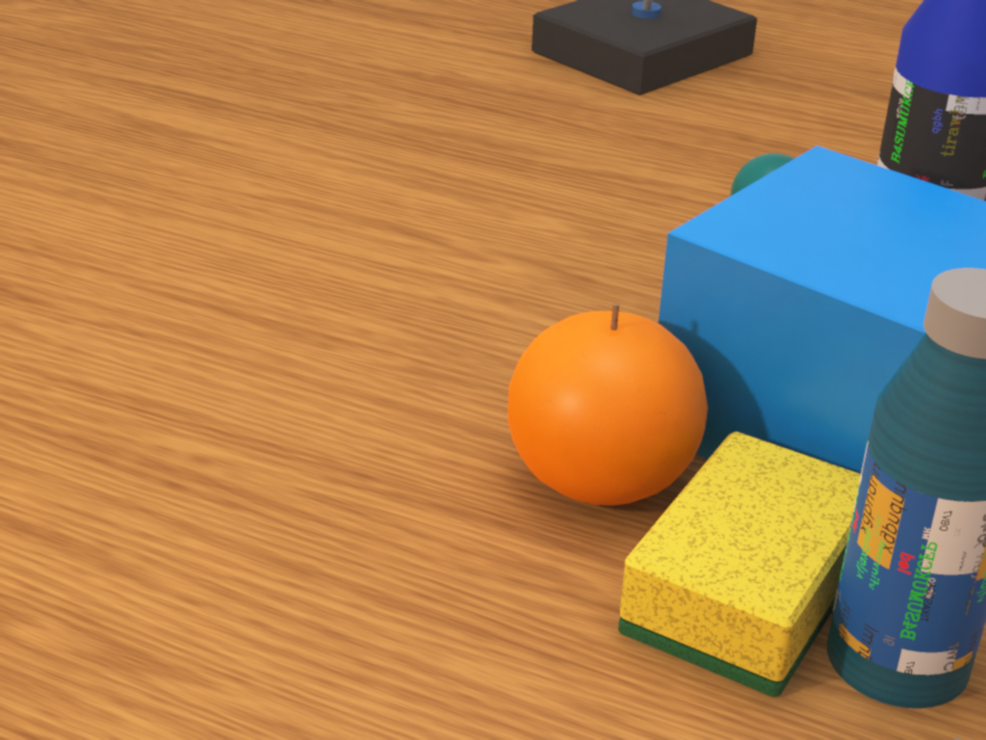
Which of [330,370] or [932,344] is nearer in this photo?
[932,344]

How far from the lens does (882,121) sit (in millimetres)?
900

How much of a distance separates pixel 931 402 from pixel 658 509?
156mm

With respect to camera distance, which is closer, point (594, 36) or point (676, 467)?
point (676, 467)

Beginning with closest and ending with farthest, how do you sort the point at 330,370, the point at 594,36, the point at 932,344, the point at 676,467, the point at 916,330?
the point at 932,344 → the point at 916,330 → the point at 676,467 → the point at 330,370 → the point at 594,36

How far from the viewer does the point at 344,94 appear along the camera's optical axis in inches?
35.69

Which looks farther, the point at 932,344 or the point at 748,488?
the point at 748,488

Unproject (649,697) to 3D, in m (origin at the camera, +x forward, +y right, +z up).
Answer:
(0.491, 0.051, -0.106)

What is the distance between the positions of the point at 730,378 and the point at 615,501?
6.8 cm

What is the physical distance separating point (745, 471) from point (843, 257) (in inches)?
3.45

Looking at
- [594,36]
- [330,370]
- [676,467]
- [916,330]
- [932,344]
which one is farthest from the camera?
[594,36]

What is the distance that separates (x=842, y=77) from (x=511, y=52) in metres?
0.210

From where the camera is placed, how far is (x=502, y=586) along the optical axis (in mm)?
535

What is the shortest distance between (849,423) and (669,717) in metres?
0.134

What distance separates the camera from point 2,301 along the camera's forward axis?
68.9 cm

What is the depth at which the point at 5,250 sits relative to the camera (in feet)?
2.395

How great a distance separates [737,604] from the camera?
483mm

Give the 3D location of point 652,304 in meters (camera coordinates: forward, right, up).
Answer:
(0.707, 0.074, 0.030)

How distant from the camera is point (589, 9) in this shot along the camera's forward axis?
969mm

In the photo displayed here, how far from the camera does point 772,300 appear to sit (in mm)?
550

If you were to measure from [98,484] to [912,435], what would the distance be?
0.998ft

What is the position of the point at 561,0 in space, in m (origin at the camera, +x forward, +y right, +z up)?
(1.064, 0.048, 0.259)

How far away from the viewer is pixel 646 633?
50.9cm
